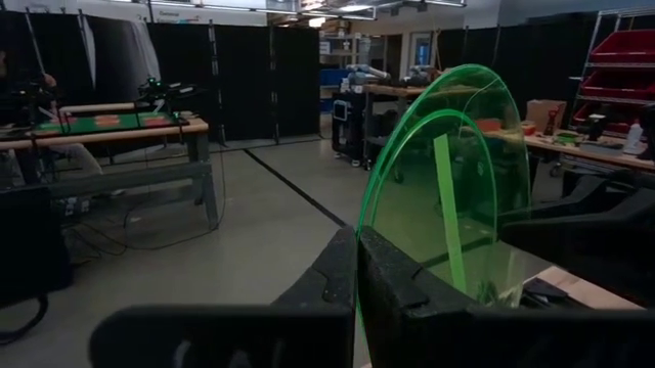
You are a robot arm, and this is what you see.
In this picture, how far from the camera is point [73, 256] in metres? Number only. 2.23
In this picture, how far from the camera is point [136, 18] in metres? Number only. 4.17
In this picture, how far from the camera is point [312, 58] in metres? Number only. 5.20
